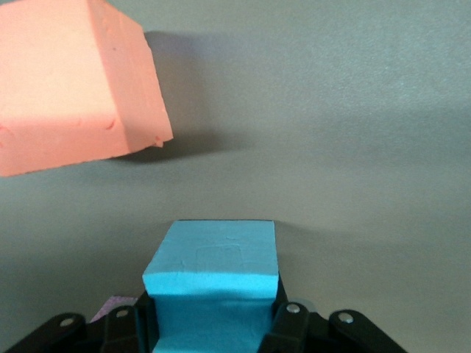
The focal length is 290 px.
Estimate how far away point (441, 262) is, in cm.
16.8
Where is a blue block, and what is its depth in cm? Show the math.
Pixel: (210, 277)
Opposite edges: (146, 286), (277, 286)
Size in pixels = 277 - 146 = 131 px
Physical size ≈ 5.6 cm
Depth = focal length · physical size / size in pixels = 290 · 5.6 / 131 = 12.4 cm
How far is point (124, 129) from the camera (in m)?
0.109
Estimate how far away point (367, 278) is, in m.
0.175
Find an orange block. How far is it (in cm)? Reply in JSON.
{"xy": [81, 97], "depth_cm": 10.6}
